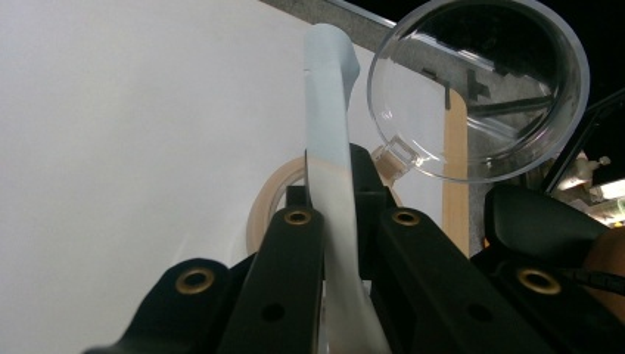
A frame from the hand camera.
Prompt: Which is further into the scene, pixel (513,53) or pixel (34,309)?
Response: Pixel (34,309)

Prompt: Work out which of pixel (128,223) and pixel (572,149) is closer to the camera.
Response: Pixel (128,223)

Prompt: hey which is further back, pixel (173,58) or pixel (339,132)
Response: Pixel (173,58)

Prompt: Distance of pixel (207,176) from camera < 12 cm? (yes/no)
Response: No

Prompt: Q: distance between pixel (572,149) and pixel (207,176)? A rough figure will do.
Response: Approx. 141 cm

